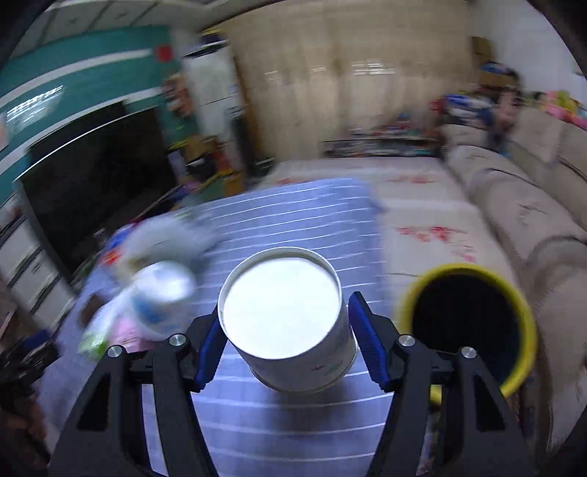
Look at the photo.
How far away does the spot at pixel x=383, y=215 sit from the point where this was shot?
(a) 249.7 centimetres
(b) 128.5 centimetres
(b)
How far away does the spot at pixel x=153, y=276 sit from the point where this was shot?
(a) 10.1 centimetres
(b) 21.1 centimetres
(b)
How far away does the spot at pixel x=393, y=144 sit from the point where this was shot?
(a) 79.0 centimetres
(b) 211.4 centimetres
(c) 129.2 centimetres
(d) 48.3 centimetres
(b)
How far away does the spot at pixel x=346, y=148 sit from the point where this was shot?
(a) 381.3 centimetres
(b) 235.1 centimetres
(b)
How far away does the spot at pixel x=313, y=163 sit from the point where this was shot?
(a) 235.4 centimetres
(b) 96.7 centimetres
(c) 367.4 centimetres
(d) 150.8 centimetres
(a)
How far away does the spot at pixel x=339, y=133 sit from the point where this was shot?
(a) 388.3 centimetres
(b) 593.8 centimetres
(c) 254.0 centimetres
(c)
